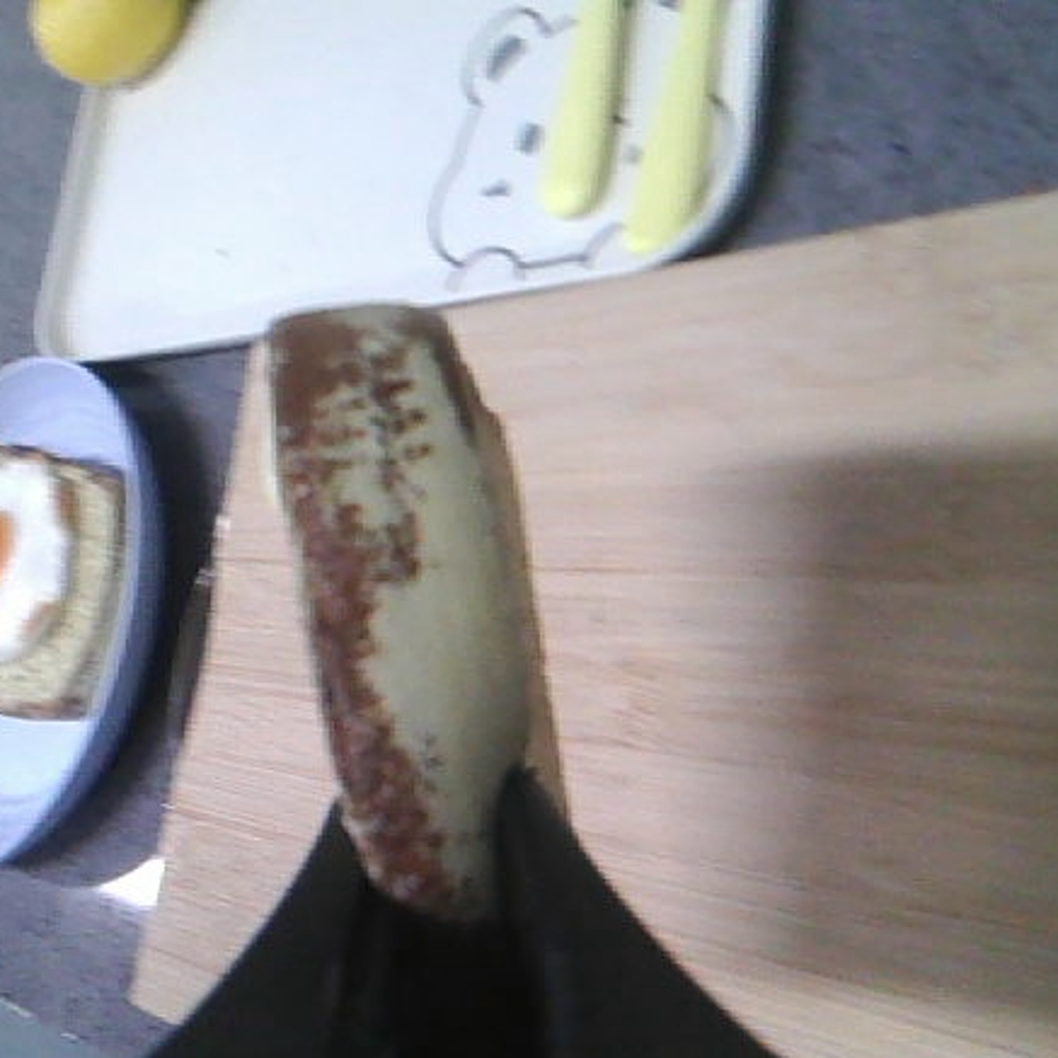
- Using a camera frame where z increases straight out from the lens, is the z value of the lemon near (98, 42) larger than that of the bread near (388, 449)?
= yes
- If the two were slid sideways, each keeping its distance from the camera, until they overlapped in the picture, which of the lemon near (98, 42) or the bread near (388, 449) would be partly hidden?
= the lemon
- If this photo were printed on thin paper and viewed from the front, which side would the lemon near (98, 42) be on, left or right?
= left
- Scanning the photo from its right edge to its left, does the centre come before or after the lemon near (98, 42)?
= before
